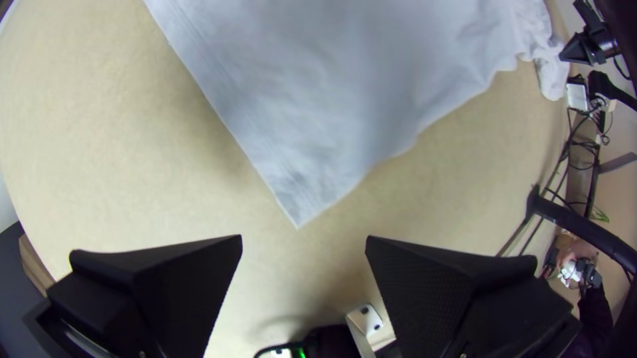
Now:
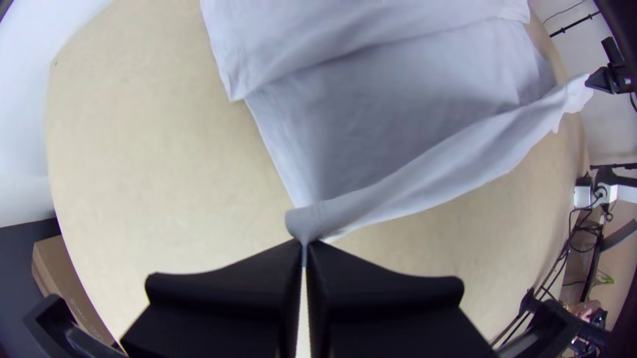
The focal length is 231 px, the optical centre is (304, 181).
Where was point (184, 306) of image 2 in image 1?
on the gripper
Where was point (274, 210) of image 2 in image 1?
[143, 51]
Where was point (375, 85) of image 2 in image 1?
out of view
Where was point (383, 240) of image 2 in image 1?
[288, 59]
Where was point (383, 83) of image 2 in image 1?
out of view
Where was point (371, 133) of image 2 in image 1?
out of view
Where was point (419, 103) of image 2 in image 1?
out of view
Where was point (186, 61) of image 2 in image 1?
out of view
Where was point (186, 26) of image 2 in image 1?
out of view
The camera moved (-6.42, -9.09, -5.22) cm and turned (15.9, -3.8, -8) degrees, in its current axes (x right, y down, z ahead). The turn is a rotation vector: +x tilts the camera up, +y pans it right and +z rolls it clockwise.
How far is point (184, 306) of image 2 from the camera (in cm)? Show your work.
In image 1: it moves with the camera, so can't triangulate
Depth ≈ 3.7 cm
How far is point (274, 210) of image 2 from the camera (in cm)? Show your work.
In image 1: (143, 51)
Lens distortion: too large to triangulate
Depth ≈ 18.6 cm
